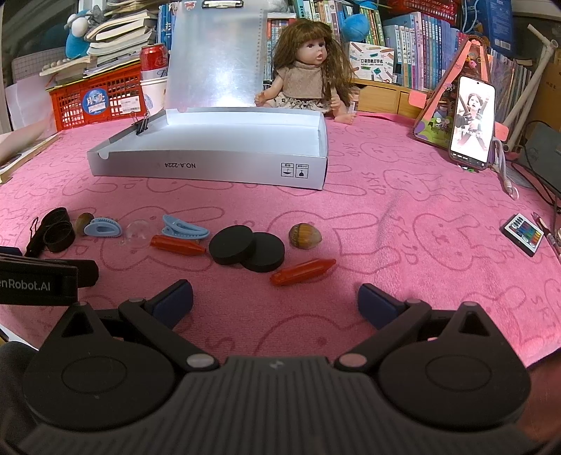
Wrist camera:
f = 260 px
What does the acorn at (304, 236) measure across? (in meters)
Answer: 0.024 meters
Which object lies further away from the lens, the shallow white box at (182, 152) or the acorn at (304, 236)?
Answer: The shallow white box
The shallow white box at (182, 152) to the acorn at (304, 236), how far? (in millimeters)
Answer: 157 millimeters
